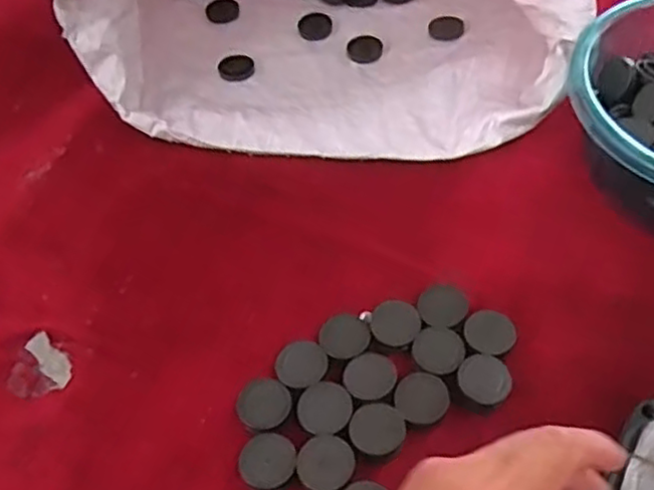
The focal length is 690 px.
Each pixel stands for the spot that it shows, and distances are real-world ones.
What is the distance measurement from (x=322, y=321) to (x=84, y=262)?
18.9cm

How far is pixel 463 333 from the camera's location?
44.6 cm

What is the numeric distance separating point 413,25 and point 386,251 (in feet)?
0.905

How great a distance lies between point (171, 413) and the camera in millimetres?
444

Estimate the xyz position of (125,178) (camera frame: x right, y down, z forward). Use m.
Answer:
(-0.162, -0.054, 0.563)

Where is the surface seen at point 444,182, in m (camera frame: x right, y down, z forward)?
(0.091, -0.049, 0.535)

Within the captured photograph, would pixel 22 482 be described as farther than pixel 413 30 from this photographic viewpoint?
No

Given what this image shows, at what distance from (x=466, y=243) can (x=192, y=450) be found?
238 mm

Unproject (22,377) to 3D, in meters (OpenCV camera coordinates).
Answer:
(-0.203, 0.088, 0.469)

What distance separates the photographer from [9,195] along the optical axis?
57.4cm

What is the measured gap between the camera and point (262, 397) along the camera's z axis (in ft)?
1.416

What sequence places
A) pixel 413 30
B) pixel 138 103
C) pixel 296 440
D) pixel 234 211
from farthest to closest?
1. pixel 413 30
2. pixel 138 103
3. pixel 234 211
4. pixel 296 440

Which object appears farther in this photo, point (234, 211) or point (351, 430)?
point (234, 211)

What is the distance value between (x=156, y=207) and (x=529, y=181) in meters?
0.290

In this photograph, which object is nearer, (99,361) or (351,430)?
(351,430)

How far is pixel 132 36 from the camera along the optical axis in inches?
23.16

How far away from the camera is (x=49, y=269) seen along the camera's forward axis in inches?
20.41

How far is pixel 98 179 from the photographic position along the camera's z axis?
56.5 cm

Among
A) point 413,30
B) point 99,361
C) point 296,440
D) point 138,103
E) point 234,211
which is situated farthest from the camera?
point 413,30

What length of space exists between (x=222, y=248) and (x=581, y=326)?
0.850 ft

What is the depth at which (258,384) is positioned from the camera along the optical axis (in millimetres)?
439

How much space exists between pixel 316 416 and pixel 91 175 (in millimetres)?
285

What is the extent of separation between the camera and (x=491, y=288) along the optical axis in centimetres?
48.6
